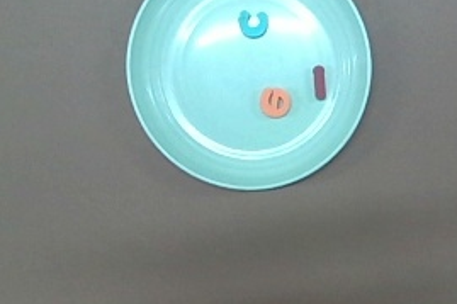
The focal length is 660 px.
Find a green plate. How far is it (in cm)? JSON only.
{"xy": [250, 60], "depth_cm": 55.1}
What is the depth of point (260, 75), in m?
0.55
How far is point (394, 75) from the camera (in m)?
0.56
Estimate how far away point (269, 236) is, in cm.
57.5
